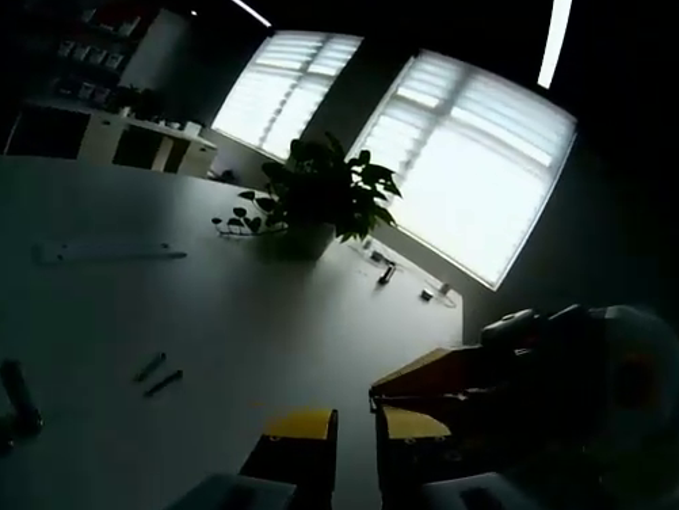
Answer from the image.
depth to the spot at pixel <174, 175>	0.95 m
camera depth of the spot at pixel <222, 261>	0.54 m
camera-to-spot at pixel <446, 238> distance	2.25 m
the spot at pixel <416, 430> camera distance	0.09 m
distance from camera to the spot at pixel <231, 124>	3.38 m
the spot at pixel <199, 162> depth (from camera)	2.72 m
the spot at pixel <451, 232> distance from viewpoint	2.22 m
